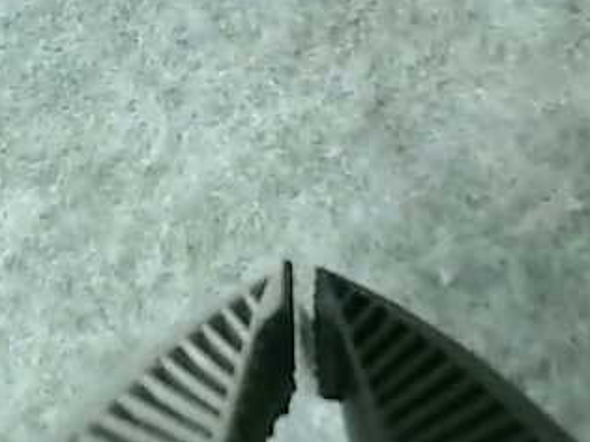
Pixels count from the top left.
The camera is separated from the surface at (42, 371) by 178 mm.
In camera coordinates, the surface at (143, 154) has a depth of 180 mm.
Measured point to point, the surface at (351, 180) and the surface at (40, 184) are 73 mm apart.
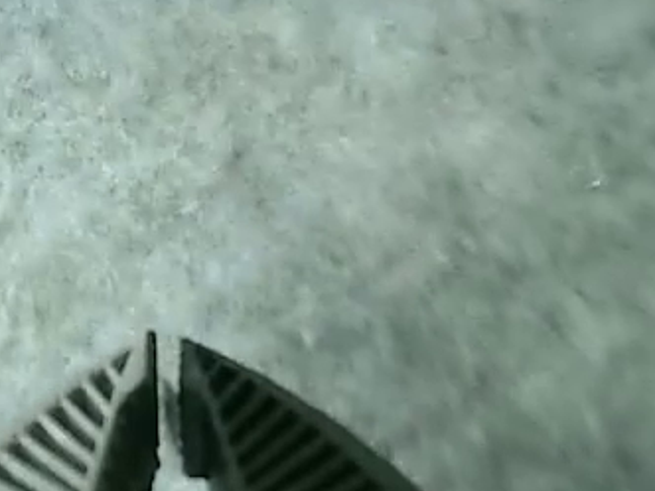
The camera is separated from the surface at (588, 66) by 146 mm.
In camera coordinates, the surface at (332, 168) has a depth of 153 mm.
Measured point to point, the surface at (588, 66) and the surface at (85, 99) are 91 mm apart.
